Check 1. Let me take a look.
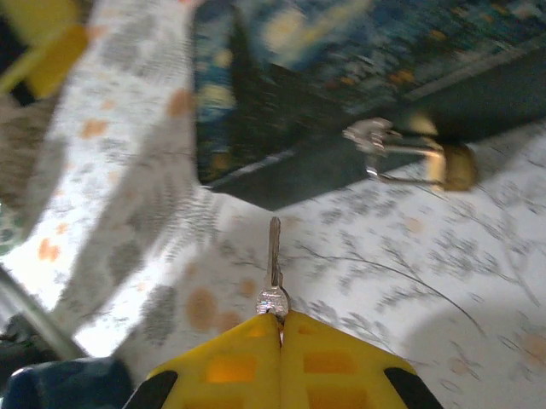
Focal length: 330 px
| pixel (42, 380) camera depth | 284 mm |
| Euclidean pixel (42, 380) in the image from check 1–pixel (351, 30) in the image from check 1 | 363 mm |
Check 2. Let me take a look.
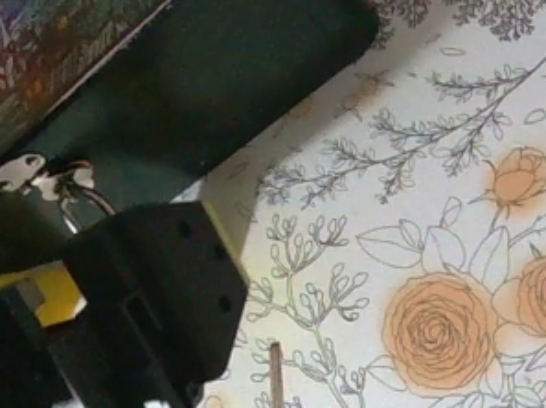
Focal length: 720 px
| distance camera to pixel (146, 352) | 207 mm |
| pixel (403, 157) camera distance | 255 mm |
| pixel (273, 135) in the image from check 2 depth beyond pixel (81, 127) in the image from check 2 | 53 mm |
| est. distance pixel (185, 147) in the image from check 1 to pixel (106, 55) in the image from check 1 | 317 mm |
